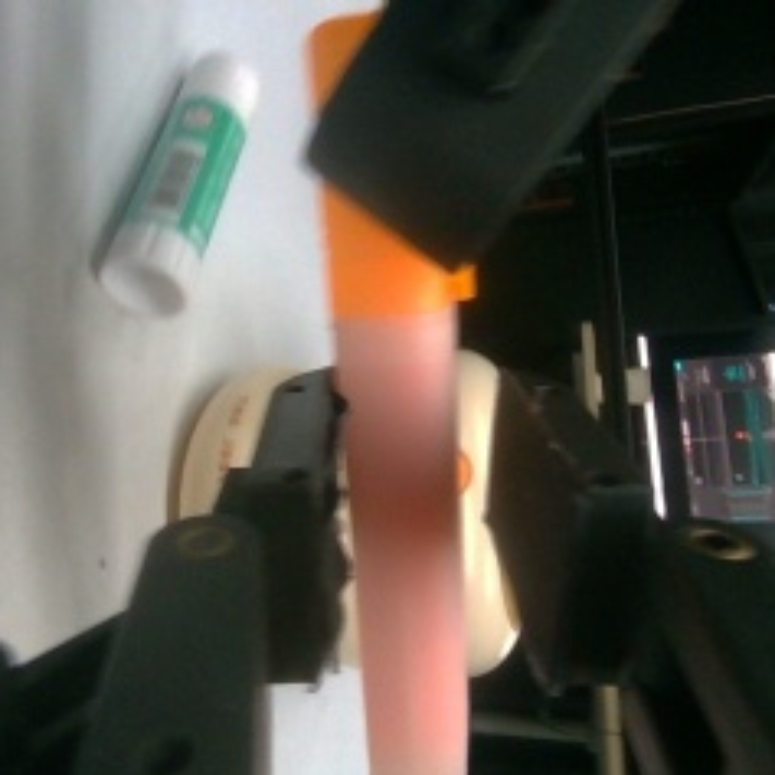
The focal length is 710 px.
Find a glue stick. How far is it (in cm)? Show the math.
Position in the image: (152, 263)
Opposite edges: (144, 167), (222, 201)
Size in the image = √((222 − 144)² + (201 − 167)²) = 85 px
Real size ≈ 2.4 cm
Distance = focal length × real size / size in the image = 710 × 2.4 / 85 = 20.0 cm
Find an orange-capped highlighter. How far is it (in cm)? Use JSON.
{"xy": [397, 292], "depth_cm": 8.6}
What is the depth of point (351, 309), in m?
0.088
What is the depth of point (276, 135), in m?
0.316
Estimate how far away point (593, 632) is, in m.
0.077
